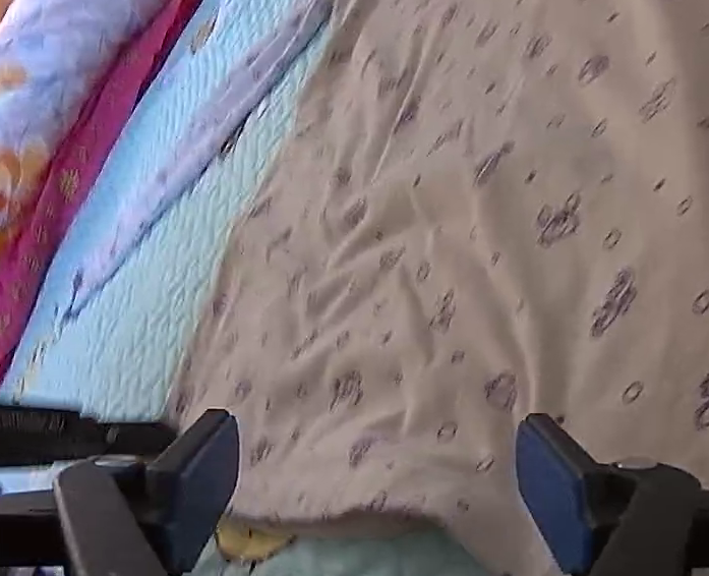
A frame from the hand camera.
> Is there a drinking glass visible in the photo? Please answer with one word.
No
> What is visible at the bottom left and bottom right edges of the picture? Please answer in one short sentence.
The dark fingers of a gripper are visible there.
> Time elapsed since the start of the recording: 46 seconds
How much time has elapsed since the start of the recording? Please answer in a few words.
46 seconds
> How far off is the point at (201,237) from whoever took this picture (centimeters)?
roughly 50.8 cm
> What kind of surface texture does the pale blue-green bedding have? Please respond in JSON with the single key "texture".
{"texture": "quilted"}
